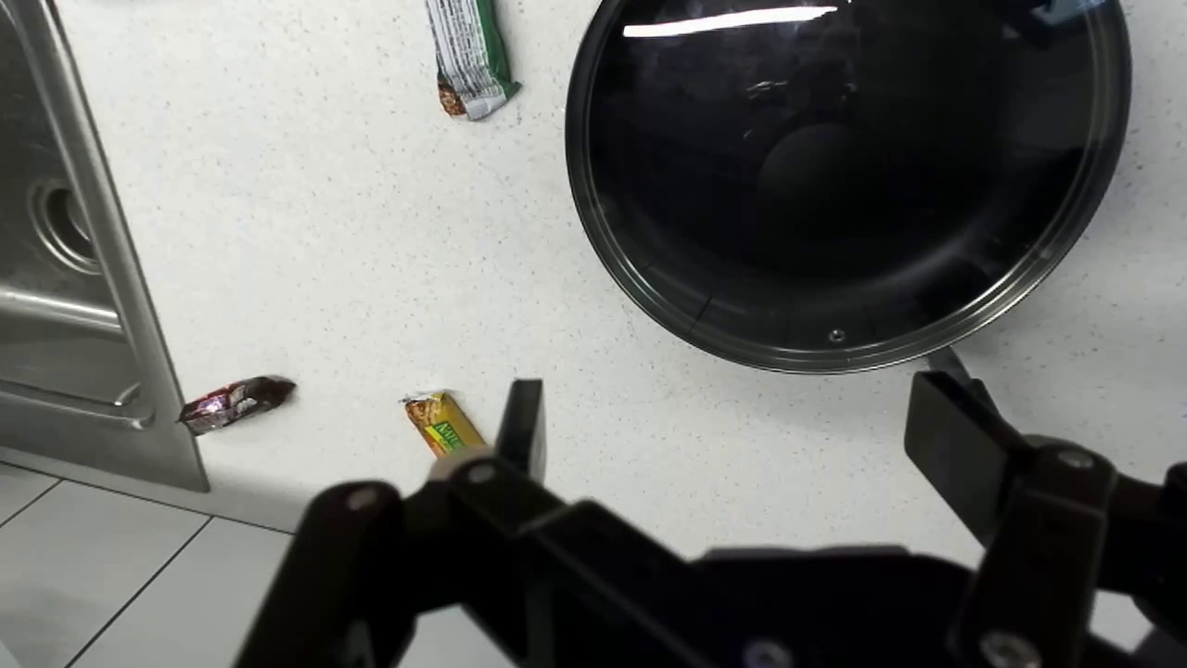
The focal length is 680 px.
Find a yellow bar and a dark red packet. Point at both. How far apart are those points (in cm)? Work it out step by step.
Yellow bar: pixel (445, 422), depth: about 57.9 cm
Dark red packet: pixel (236, 404), depth: about 62.7 cm
Difference in the image plane: about 20.5 cm
Depth difference = 62.7 - 57.9 = 4.8 cm
Distance = sqrt(difference in the image plane^2 + depth difference^2) = sqrt(20.5^2 + 4.8^2) = 21.1 cm
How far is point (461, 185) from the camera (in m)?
0.490
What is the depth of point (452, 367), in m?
0.578
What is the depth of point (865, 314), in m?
0.441
